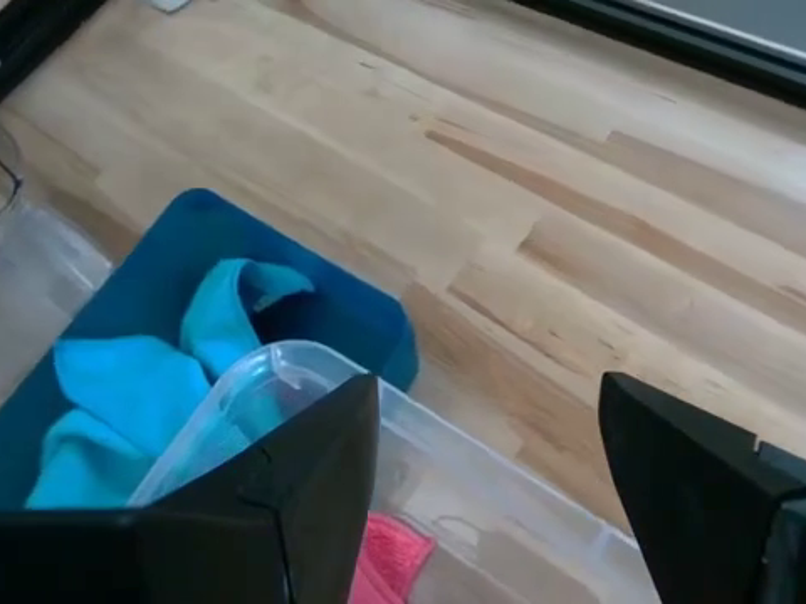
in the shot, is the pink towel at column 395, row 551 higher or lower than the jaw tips Lower
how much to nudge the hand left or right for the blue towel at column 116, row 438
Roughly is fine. 0.19 m left
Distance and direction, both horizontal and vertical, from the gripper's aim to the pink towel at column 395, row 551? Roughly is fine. 0.04 m left and 0.18 m down
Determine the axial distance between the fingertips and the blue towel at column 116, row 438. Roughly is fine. Around 0.15 m
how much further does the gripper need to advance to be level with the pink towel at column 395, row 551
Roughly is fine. Around 0.14 m
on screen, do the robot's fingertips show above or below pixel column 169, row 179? Below
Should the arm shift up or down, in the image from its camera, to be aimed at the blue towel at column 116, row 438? Down
